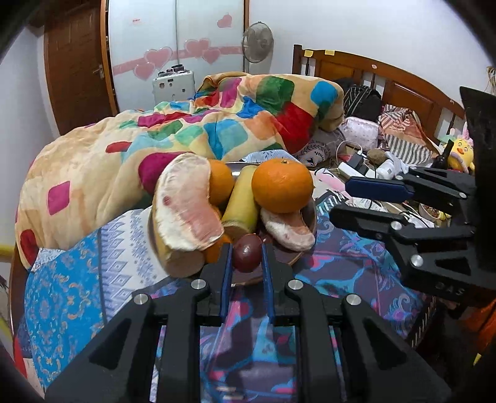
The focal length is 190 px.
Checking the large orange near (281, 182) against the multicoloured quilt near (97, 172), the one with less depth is the large orange.
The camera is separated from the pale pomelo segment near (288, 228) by 174 mm.
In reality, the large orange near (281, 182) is 60 mm wide.
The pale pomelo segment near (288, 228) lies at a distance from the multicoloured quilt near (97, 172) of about 461 mm.
